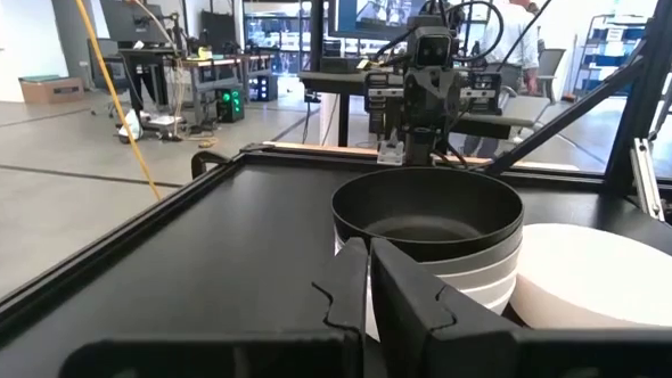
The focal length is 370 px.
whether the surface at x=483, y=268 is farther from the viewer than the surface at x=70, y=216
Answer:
no
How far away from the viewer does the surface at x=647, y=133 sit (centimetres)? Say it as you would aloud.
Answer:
sixty-three centimetres
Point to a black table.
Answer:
x=196, y=257
